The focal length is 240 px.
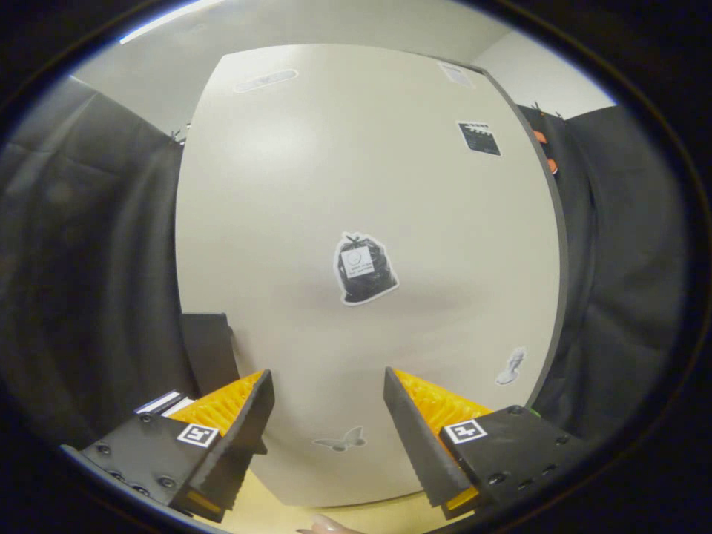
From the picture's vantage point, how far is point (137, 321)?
0.52 meters

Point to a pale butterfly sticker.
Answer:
(343,444)

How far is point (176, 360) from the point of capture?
2.045 ft

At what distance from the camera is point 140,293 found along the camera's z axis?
0.55m

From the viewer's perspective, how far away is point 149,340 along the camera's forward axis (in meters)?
0.55

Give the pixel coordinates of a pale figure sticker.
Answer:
[511,366]

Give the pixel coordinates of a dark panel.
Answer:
(208, 355)

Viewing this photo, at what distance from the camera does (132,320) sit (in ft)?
1.65

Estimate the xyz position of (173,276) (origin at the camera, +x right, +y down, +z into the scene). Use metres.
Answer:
(-0.641, 0.031, 0.682)

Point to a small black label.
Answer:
(480, 138)

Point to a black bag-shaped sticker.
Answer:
[363,268]

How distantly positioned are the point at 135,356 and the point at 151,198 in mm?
629

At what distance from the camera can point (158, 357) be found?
562mm

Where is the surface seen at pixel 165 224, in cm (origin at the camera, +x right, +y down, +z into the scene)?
(-67.6, -18.7, 66.2)

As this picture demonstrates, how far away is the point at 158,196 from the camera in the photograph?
2.056 feet

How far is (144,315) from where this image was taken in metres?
0.55
